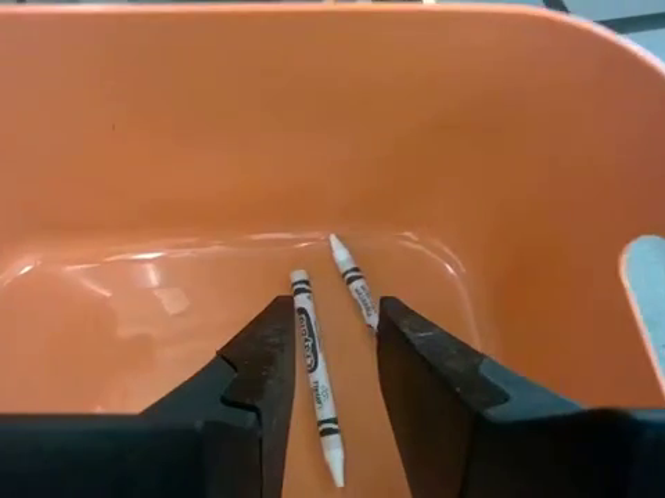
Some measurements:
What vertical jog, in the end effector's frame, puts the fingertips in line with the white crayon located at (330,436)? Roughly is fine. It's 3 inches down in the gripper's frame.
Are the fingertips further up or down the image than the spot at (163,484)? The fingertips are further up in the image.
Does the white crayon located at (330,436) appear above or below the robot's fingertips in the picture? In the picture, the white crayon located at (330,436) is below the robot's fingertips.
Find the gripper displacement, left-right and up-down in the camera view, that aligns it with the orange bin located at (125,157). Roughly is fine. 3 inches to the left / 1 inch up.
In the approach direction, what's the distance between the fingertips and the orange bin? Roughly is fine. 3 inches.
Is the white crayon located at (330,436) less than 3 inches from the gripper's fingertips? Nope.
